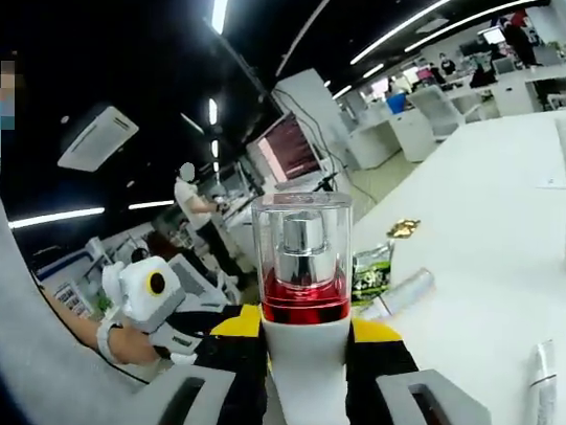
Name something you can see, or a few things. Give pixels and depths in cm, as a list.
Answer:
- bottle (302,268): 7.6 cm

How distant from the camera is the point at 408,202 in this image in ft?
1.657

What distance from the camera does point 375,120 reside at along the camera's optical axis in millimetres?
2843

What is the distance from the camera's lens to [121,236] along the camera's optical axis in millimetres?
3992

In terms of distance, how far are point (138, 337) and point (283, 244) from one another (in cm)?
24.4

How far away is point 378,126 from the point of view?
325.4cm

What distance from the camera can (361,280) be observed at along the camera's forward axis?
1.211 ft

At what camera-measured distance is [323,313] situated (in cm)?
7.7

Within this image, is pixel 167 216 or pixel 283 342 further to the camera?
pixel 167 216

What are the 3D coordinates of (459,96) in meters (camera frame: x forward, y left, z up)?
(1.495, -1.773, 1.223)

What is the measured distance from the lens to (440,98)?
1.228 metres

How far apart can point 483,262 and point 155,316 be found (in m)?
0.422

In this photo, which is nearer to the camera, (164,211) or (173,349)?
(173,349)

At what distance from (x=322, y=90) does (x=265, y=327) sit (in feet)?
16.111

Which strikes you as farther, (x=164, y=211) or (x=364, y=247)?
(x=164, y=211)

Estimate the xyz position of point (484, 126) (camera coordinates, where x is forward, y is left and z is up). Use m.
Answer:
(0.566, -0.809, 0.366)

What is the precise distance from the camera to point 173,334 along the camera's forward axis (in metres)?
0.182

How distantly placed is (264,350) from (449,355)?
0.222 metres
